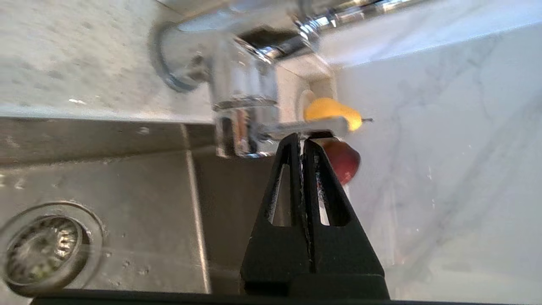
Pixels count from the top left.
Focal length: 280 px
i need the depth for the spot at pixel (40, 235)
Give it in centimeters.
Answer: Estimated at 30.2 centimeters.
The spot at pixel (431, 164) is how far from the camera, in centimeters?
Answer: I'd say 49.1 centimeters.
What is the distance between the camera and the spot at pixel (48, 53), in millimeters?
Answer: 147 millimeters.
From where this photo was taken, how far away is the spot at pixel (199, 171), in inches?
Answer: 21.0 inches.
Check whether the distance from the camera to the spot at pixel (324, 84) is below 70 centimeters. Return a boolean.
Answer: true
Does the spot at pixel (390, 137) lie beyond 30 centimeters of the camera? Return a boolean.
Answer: true
